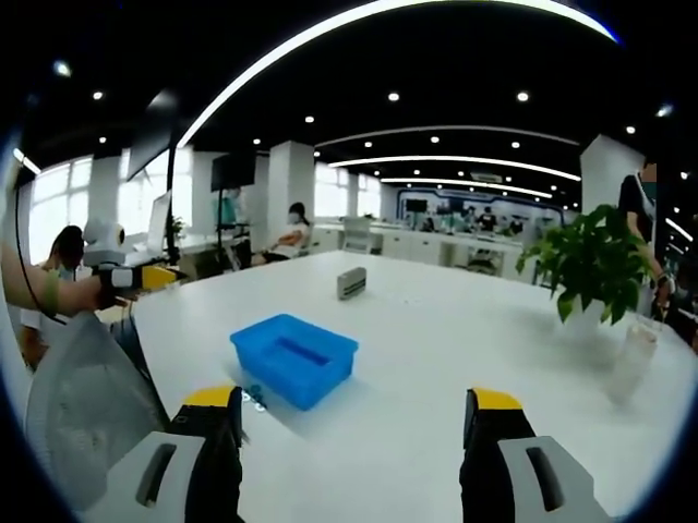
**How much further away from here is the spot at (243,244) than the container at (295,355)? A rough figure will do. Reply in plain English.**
In this image, the spot at (243,244) is behind the container at (295,355) by roughly 7 feet.

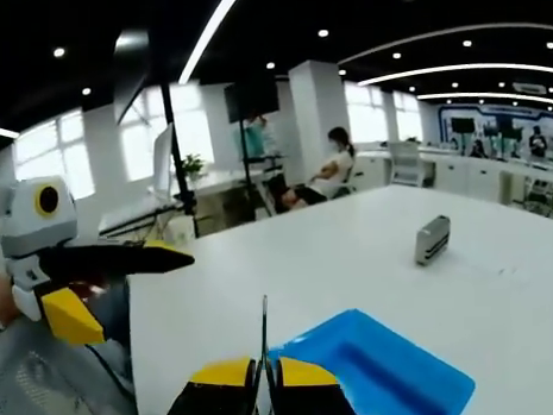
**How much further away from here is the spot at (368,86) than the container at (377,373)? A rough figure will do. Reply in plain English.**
In this image, the spot at (368,86) is behind the container at (377,373) by roughly 17 feet.

